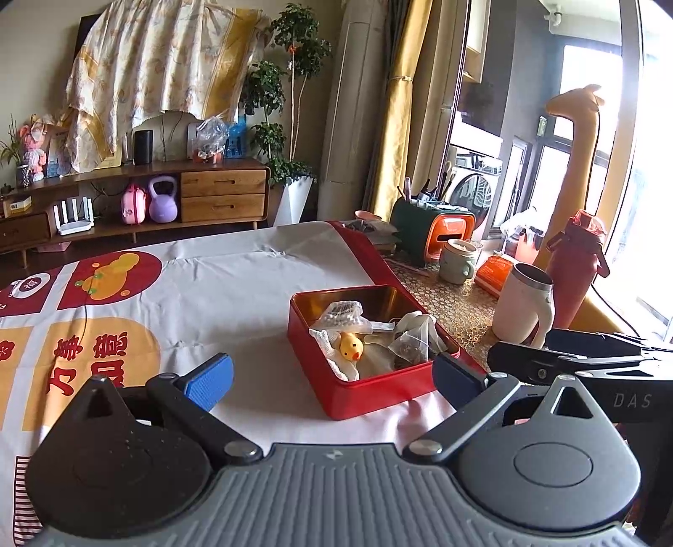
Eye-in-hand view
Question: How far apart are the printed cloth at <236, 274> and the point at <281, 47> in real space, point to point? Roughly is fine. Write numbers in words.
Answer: One hundred sixty-three centimetres.

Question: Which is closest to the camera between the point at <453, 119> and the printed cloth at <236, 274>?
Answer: The printed cloth at <236, 274>.

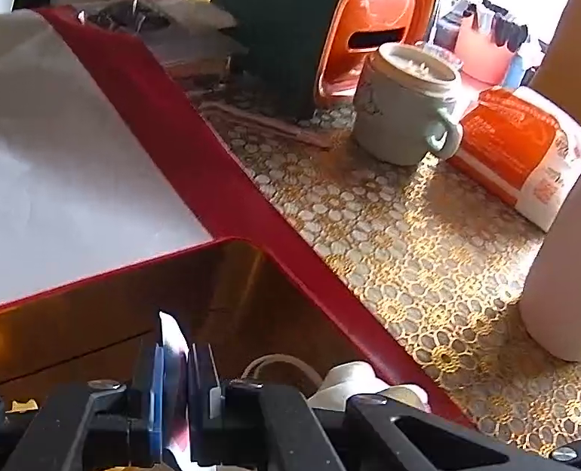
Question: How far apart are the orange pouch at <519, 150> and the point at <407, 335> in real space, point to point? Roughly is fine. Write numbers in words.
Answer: Twenty-three centimetres.

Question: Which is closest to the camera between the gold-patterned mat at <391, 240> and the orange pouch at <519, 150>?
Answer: The gold-patterned mat.

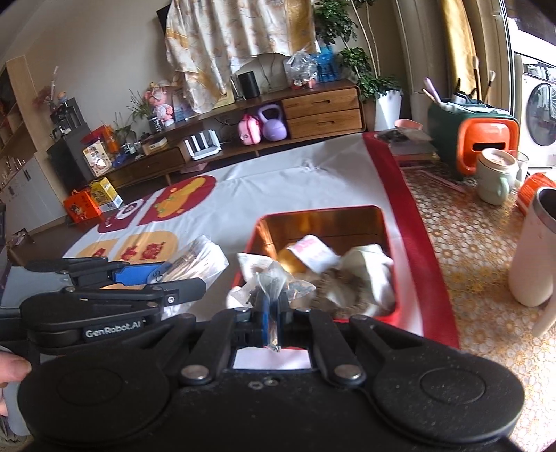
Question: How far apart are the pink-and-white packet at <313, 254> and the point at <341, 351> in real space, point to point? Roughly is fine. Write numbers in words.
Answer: Twenty-three centimetres.

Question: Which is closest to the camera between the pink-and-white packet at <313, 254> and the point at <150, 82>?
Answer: The pink-and-white packet at <313, 254>.

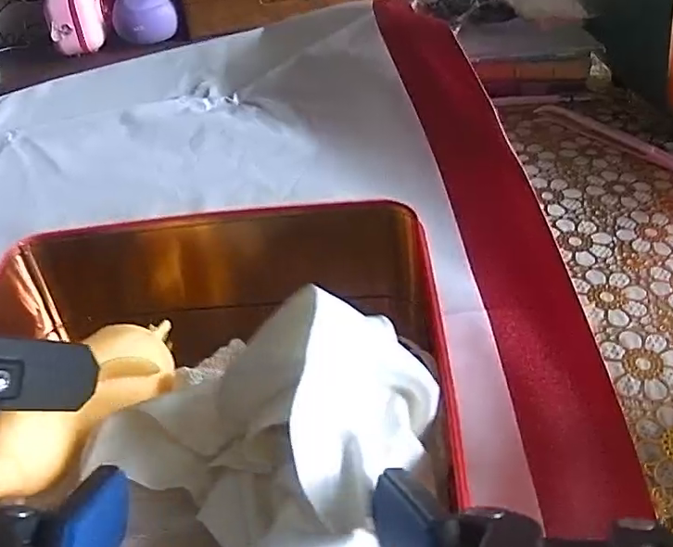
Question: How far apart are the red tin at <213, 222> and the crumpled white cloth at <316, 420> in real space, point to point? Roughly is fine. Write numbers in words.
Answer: Fourteen centimetres.

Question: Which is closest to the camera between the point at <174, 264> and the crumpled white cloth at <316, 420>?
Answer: The crumpled white cloth at <316, 420>.

